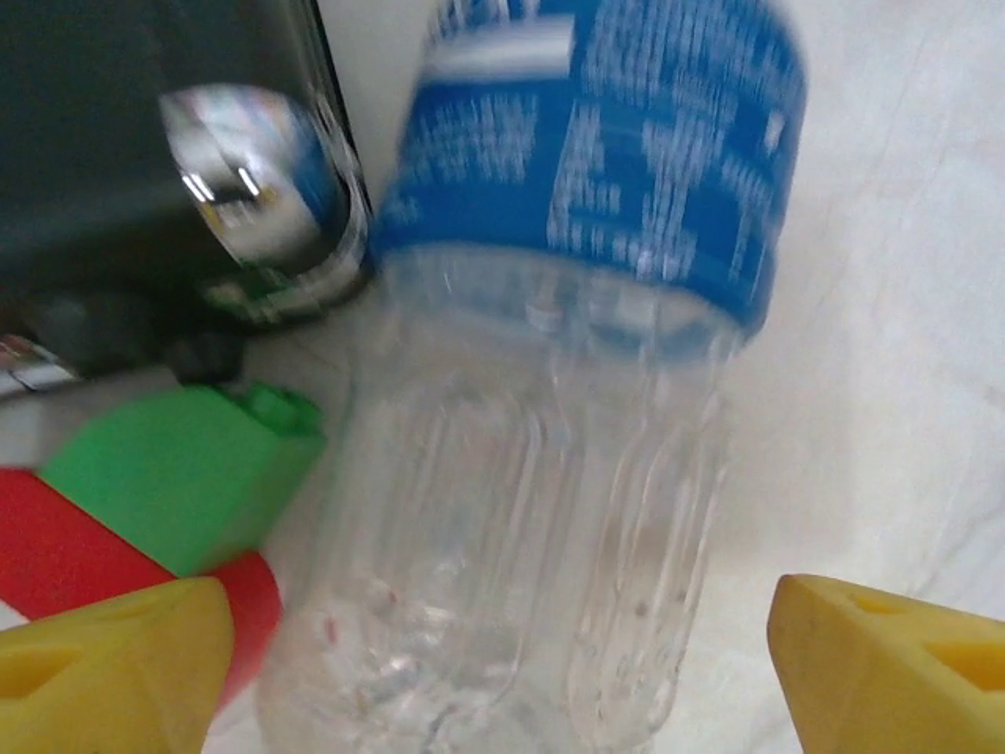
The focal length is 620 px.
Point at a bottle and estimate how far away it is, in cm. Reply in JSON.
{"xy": [581, 219], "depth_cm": 7.3}
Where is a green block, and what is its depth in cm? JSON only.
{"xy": [190, 472], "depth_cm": 10.4}
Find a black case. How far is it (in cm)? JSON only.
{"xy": [110, 250], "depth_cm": 7.4}
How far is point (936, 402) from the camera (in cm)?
13.4
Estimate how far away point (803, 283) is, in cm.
13.7
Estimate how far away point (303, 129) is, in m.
0.077
